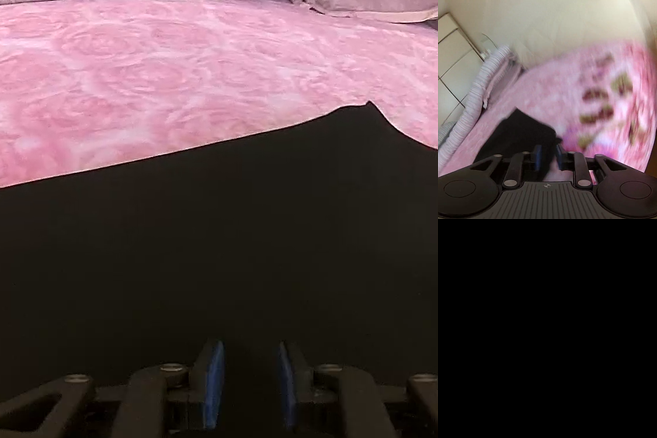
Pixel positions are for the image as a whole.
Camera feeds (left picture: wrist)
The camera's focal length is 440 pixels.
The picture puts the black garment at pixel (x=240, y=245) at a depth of 22 centimetres.
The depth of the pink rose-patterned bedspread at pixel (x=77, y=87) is 39 centimetres.
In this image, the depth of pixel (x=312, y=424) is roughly 10 centimetres.
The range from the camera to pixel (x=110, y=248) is 22 centimetres.
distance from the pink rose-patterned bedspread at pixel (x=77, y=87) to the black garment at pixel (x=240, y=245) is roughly 26 centimetres
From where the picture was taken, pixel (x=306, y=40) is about 62 centimetres away.
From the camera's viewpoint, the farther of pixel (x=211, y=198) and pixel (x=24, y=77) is pixel (x=24, y=77).
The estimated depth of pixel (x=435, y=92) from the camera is 55 centimetres.
